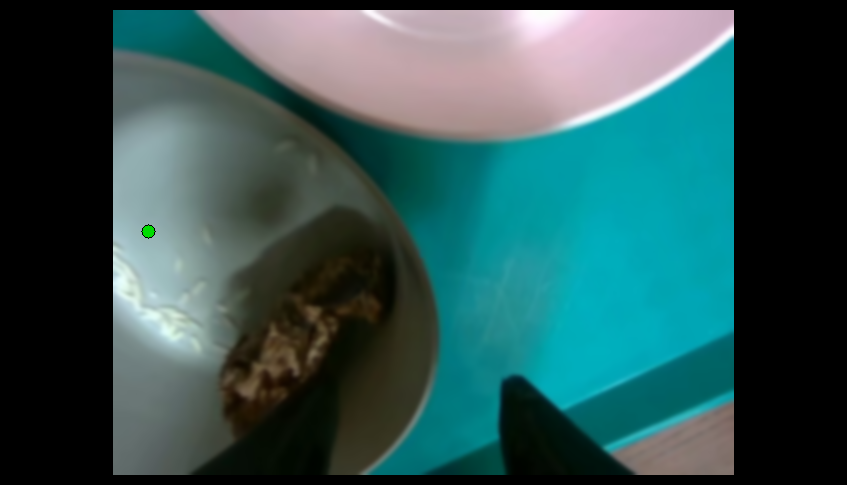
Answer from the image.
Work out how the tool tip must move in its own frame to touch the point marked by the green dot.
About 8 centimeters to the left, 2 centimeters up and 4 centimeters forward.

